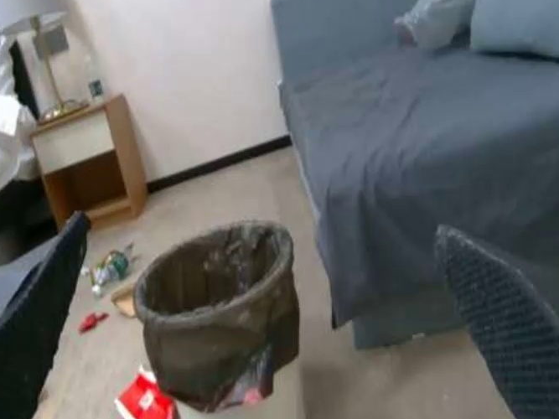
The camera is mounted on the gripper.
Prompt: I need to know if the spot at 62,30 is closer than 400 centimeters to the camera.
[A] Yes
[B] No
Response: A

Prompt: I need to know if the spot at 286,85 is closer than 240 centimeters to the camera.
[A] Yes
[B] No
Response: A

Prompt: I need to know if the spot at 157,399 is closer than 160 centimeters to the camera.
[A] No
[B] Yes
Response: B

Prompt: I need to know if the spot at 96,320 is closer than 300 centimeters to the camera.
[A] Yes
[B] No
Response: A

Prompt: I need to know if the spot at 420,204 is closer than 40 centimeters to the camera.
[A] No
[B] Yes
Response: A

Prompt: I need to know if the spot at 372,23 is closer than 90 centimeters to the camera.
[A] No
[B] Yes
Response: A

